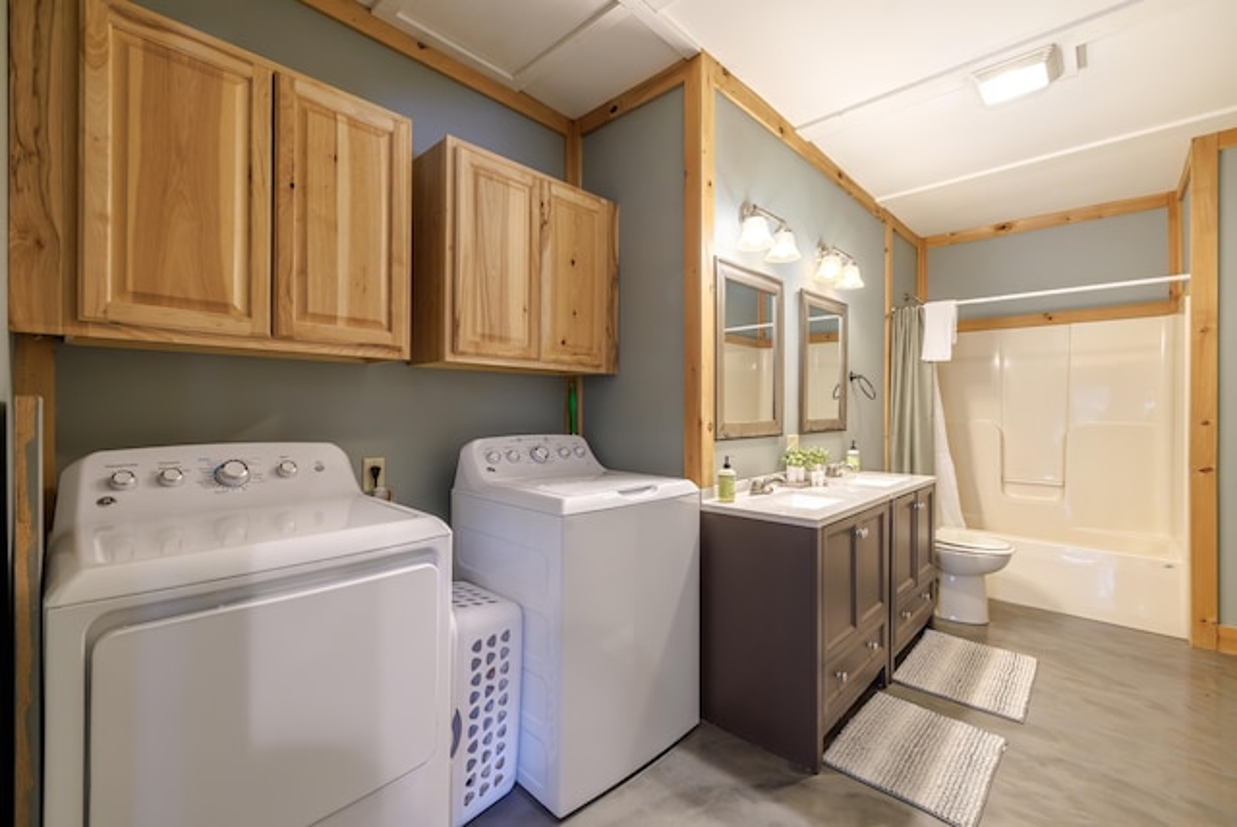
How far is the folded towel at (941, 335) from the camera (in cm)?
351.4
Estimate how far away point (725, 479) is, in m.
2.021
